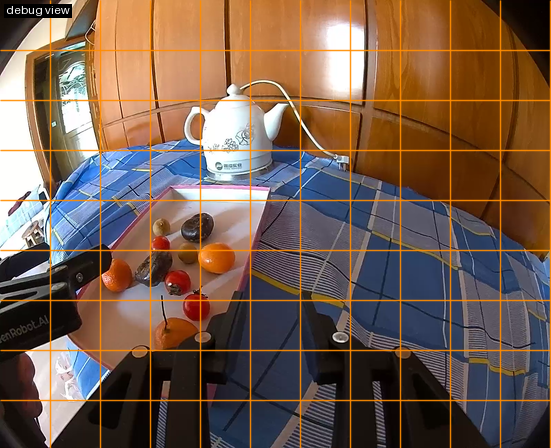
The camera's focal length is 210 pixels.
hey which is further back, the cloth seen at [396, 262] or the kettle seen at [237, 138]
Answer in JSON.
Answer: {"result": "kettle"}
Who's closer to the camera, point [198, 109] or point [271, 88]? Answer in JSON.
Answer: {"result": "point [198, 109]"}
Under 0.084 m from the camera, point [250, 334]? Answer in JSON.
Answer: {"result": false}
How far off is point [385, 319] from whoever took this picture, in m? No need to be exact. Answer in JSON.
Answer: {"result_m": 0.19}
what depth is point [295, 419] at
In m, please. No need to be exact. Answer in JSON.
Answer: {"result_m": 0.12}
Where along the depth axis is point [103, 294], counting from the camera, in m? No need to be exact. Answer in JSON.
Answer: {"result_m": 0.20}
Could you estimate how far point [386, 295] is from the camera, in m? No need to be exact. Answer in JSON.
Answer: {"result_m": 0.21}
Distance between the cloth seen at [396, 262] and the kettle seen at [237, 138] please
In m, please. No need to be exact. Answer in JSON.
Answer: {"result_m": 0.34}
